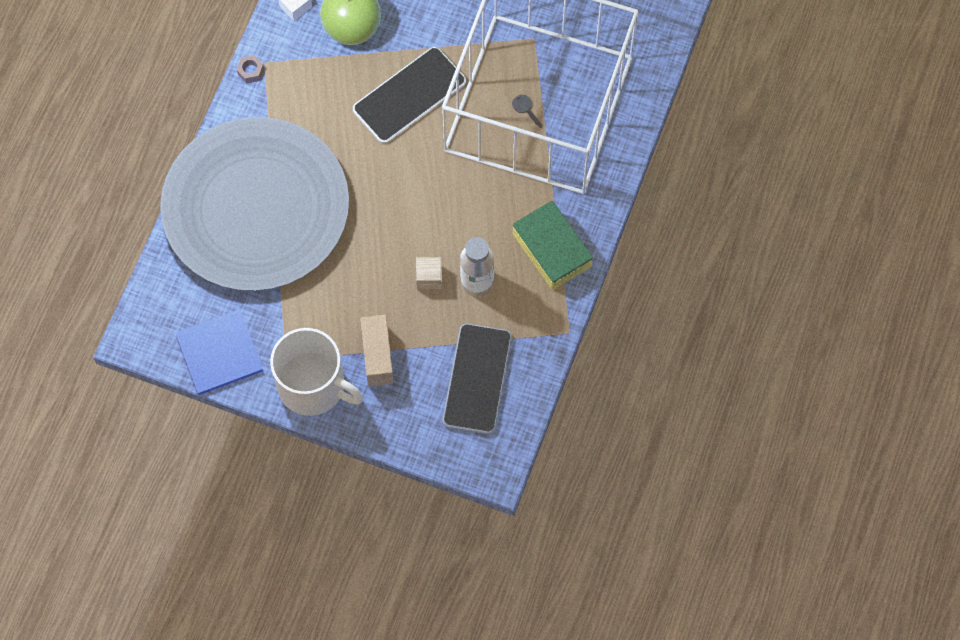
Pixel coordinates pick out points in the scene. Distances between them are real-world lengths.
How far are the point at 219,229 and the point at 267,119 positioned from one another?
0.164 metres

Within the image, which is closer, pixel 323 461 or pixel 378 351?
pixel 378 351

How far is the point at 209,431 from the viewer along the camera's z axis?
11.273ft

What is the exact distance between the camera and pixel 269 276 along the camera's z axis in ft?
9.241

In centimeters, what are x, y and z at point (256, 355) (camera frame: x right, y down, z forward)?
(-28.9, 4.6, 278.7)

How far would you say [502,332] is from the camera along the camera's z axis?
2.798 meters

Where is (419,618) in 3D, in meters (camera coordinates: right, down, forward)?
(-0.094, 0.462, 3.331)

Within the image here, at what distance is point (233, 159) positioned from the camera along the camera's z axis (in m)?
2.886

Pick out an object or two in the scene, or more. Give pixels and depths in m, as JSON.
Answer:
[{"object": "bottle", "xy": [477, 267], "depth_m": 2.739}, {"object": "key", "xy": [525, 107], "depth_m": 2.915}]

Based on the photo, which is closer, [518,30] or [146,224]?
[518,30]

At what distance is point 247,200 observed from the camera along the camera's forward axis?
2.867m

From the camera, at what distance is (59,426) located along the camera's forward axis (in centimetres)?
343.9

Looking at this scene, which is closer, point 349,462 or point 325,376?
point 325,376

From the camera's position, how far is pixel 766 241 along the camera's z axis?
354.7 cm

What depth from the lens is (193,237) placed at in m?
2.841

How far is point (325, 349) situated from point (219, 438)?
719 millimetres

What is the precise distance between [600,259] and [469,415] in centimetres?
27.9

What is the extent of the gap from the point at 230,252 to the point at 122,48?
37.48 inches
